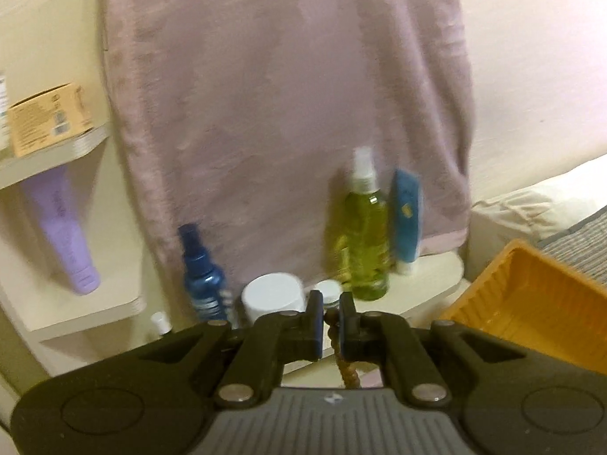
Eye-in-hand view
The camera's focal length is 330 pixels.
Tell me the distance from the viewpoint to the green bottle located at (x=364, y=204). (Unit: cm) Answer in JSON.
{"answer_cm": 33.6}
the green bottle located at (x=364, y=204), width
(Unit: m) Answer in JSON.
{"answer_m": 0.045}
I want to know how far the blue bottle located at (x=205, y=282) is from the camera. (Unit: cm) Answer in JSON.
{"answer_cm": 27.6}
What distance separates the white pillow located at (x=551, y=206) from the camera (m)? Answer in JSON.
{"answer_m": 0.468}
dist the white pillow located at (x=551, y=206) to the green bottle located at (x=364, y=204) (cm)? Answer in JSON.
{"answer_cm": 36.4}
